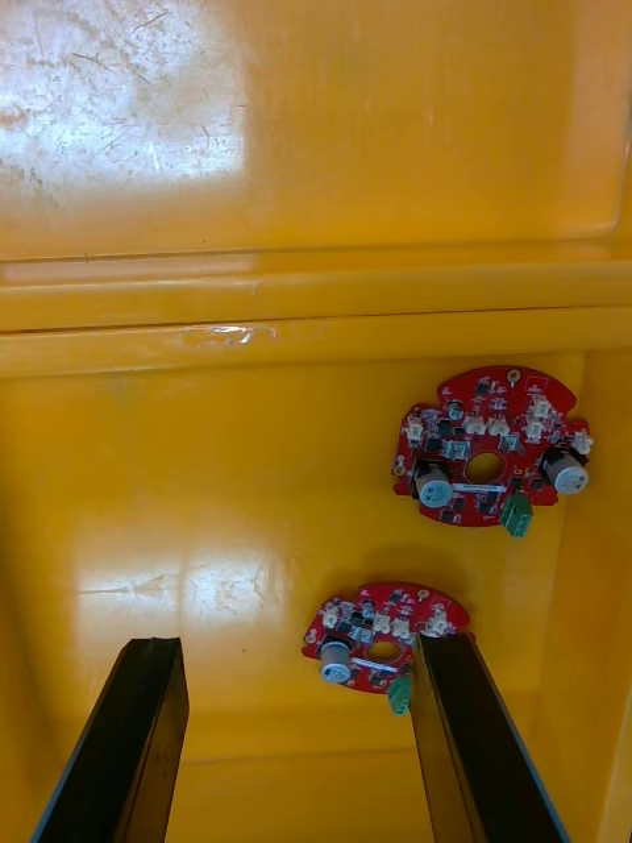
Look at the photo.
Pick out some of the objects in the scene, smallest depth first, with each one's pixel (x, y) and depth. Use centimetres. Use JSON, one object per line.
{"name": "yellow plastic bin", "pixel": [240, 240], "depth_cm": 22.4}
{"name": "red circuit board", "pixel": [516, 414], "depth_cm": 23.9}
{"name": "red circuit board", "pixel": [396, 613], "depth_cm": 27.4}

